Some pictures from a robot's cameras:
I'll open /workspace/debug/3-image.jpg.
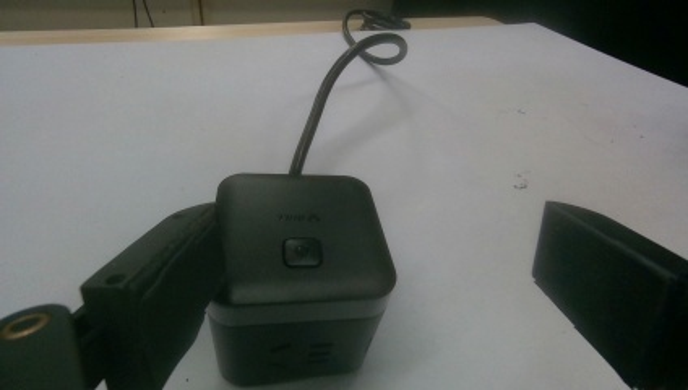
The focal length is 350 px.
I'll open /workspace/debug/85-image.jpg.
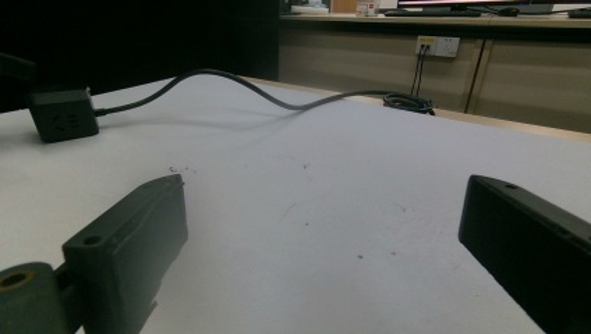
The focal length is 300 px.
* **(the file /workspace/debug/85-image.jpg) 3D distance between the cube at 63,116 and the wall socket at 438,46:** 141.2 cm
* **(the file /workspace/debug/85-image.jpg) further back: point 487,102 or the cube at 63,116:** Point 487,102
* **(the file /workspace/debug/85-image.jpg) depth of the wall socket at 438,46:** 132.7 cm
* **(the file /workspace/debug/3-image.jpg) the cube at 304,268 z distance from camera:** 11.2 cm
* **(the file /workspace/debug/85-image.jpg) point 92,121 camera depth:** 36.4 cm
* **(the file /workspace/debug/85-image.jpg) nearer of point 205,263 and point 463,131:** Point 205,263
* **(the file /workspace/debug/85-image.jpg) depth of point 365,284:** 17.5 cm
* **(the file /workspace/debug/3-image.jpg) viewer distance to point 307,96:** 31.8 cm
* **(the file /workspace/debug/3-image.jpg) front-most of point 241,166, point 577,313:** Point 577,313
